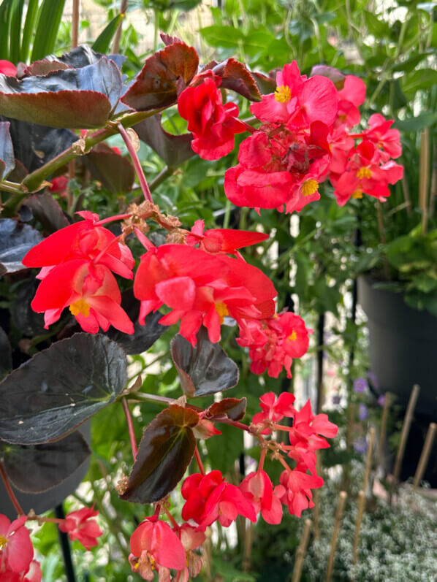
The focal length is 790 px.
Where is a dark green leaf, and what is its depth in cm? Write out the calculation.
Location: (162, 455)
Edge pixels: (138, 502), (186, 408)
Size in pixels = √((186 - 138)² + (502 - 408)²) = 106 px
Physical size ≈ 6.8 cm
Depth = focal length × physical size / size in pixels = 790 × 6.8 / 106 = 50.7 cm
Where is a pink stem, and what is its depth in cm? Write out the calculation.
Location: (136, 163)
Edge pixels: (120, 123), (151, 201)
Size in pixels = √((151 - 120)² + (201 - 123)²) = 84 px
Physical size ≈ 4.9 cm
Depth = focal length × physical size / size in pixels = 790 × 4.9 / 84 = 46.1 cm
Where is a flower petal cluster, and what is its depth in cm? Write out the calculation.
Location: (201, 288)
Edge pixels: (135, 278), (272, 300)
Size in pixels = √((272 - 135)² + (300 - 278)²) = 139 px
Physical size ≈ 7.6 cm
Depth = focal length × physical size / size in pixels = 790 × 7.6 / 139 = 43.2 cm
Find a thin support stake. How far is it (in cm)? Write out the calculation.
Location: (405, 431)
Edge pixels: (394, 484), (416, 384)
Size in pixels = √((416 - 394)² + (484 - 384)²) = 102 px
Physical size ≈ 17.8 cm
Depth = focal length × physical size / size in pixels = 790 × 17.8 / 102 = 137.9 cm
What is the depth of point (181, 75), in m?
0.478
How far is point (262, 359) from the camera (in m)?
0.653
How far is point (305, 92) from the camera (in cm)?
48.5
